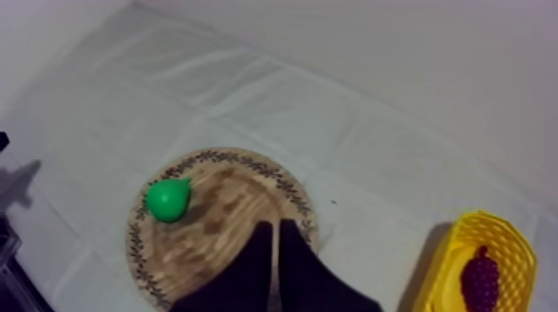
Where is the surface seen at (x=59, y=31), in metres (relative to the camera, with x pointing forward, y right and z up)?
(0.669, -0.624, 0.342)

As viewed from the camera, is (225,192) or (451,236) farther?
(225,192)

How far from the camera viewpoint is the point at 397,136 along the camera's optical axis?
0.60 meters

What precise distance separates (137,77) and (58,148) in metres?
0.24

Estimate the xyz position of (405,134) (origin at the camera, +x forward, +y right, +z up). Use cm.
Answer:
(60.8, 23.1, 4.5)

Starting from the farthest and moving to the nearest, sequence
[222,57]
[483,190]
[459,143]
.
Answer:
[222,57]
[459,143]
[483,190]

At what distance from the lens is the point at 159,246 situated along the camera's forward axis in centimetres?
46.6

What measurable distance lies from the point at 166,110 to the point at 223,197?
0.739 feet

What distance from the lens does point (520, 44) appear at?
16.35 inches

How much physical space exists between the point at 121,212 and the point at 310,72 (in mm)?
469

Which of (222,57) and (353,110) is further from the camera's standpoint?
(222,57)

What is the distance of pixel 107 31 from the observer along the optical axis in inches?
29.08

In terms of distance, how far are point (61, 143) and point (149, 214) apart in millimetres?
281

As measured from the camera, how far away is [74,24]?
0.70m

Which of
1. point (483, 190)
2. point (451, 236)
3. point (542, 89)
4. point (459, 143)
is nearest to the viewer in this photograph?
point (451, 236)

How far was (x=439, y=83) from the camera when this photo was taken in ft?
1.83

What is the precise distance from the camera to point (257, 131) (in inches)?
23.23

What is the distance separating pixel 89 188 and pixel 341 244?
457 millimetres

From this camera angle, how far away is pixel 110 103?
2.009 ft

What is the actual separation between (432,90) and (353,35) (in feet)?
0.62

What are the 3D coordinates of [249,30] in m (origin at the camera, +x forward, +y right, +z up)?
(0.706, -0.090, 0.295)

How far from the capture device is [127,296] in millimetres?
423

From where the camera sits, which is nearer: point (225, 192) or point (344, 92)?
point (225, 192)
